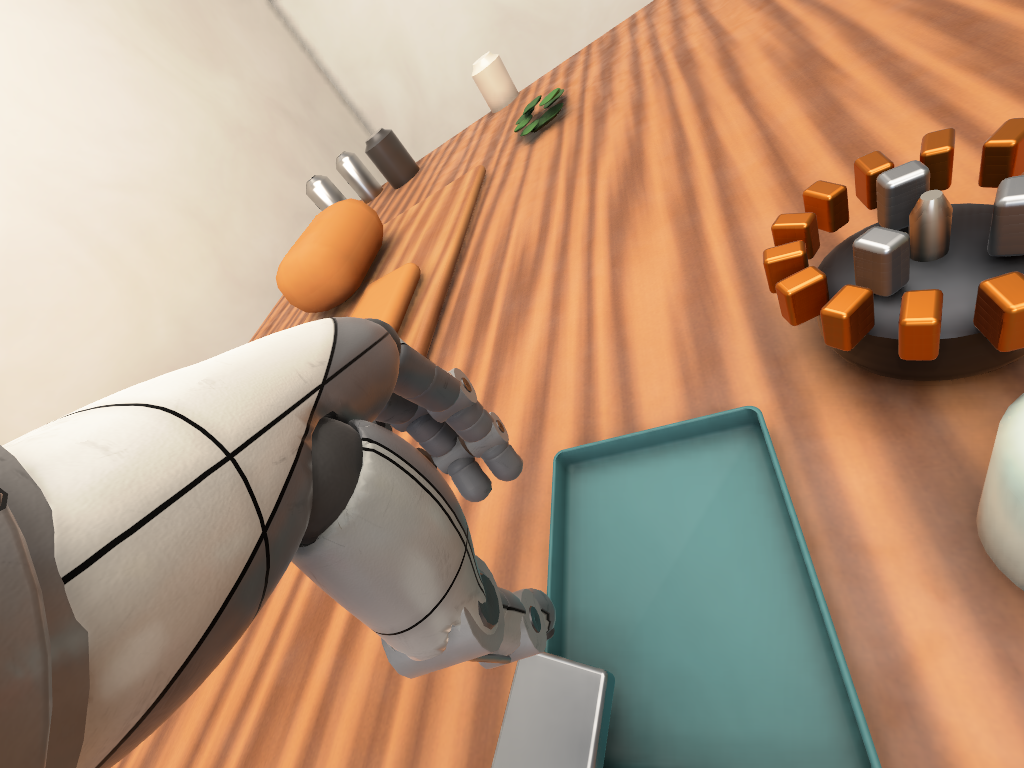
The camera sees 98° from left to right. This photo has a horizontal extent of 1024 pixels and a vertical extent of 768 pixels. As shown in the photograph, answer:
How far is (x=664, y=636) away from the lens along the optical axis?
236mm

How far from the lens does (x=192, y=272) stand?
1229 mm

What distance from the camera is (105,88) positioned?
1171 millimetres

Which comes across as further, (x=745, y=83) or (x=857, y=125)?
(x=745, y=83)

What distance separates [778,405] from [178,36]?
6.554 ft

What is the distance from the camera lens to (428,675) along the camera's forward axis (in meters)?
0.299

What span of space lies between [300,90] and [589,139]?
1671 millimetres

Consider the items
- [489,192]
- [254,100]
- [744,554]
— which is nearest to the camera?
[744,554]

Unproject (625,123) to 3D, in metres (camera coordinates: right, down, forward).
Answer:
(0.178, -0.409, 0.697)

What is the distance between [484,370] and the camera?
486mm

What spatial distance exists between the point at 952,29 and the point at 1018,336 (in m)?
0.438

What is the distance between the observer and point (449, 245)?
72.0 centimetres

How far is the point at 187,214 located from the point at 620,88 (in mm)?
1212

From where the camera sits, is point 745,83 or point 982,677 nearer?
point 982,677

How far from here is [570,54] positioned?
1.840 meters

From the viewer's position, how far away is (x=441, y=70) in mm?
1930

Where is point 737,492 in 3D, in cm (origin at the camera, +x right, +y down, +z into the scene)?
(13.3, 6.4, 26.1)

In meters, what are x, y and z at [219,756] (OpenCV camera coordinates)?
(-0.232, 0.296, 0.353)

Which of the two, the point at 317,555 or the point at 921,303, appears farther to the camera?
the point at 921,303

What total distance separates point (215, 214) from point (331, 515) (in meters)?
1.616

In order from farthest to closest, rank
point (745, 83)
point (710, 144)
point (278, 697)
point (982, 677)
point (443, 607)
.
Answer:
point (745, 83)
point (710, 144)
point (278, 697)
point (982, 677)
point (443, 607)

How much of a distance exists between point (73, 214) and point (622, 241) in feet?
4.211

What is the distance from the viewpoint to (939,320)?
0.626ft
